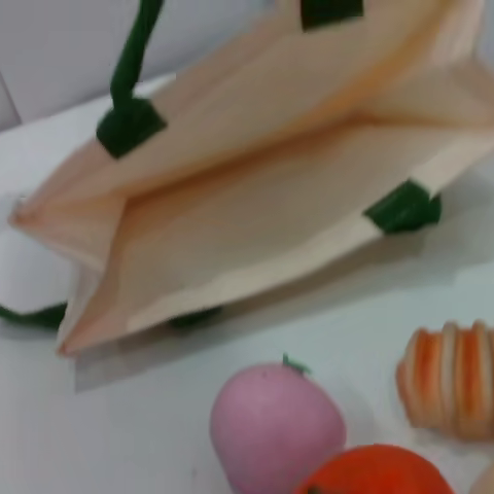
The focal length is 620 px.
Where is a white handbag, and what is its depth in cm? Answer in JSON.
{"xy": [262, 206], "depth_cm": 46.8}
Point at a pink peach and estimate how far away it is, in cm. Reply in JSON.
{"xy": [275, 426], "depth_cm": 28.7}
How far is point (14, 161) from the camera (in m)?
0.72
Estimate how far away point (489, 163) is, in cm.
51.3
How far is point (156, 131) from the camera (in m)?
0.42
